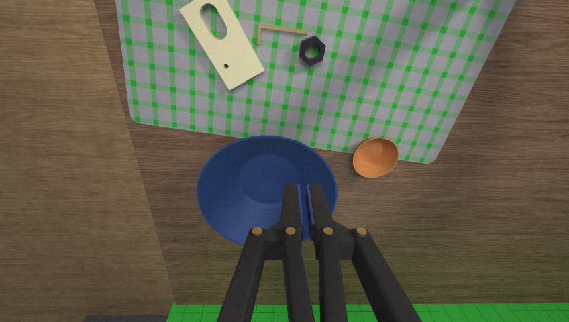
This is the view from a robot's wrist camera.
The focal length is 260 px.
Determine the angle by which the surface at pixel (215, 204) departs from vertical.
44 deg.
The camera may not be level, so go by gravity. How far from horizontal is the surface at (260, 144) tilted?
44 deg.
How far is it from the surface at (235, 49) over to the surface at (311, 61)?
12.2 cm.
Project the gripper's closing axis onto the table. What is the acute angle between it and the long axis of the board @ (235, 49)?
62 deg.
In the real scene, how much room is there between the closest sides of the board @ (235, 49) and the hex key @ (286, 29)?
0.8 cm.
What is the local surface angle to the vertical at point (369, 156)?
90 deg.
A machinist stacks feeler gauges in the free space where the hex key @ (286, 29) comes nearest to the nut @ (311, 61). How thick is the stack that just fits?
0.5 cm.
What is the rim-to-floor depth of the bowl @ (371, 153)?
3.5 cm.
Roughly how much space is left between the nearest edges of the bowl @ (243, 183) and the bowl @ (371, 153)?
5.0 cm.
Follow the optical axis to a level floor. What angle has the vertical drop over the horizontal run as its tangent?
61 deg.
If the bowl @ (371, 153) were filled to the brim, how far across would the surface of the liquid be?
8.2 cm.
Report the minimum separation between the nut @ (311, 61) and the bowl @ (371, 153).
15.8 cm.
